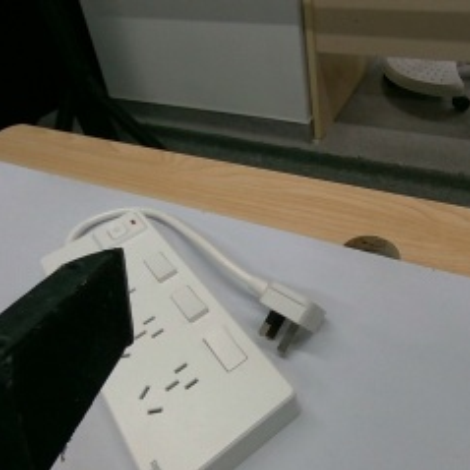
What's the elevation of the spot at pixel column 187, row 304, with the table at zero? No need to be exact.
Around 27 millimeters
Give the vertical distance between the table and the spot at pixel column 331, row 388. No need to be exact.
Around 0 millimeters
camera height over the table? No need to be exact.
Around 244 millimeters
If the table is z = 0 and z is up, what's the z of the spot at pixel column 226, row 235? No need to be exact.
Around 0 millimeters
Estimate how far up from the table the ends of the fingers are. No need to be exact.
Around 160 millimeters
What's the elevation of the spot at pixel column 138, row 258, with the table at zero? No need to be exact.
Around 26 millimeters
